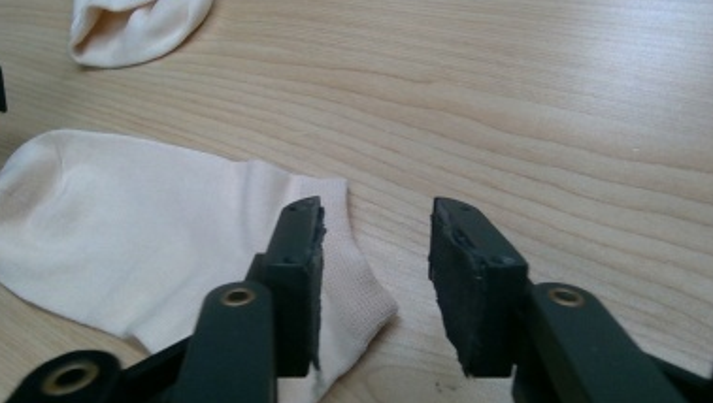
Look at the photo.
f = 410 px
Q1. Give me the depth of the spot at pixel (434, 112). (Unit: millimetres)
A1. 183 millimetres

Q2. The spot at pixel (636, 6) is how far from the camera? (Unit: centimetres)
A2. 19.8 centimetres

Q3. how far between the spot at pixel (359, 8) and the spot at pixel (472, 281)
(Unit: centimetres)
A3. 19.9 centimetres

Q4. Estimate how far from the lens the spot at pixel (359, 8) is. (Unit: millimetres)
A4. 230 millimetres

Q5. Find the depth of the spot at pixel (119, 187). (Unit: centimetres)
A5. 18.3 centimetres

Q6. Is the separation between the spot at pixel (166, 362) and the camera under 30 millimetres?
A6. no

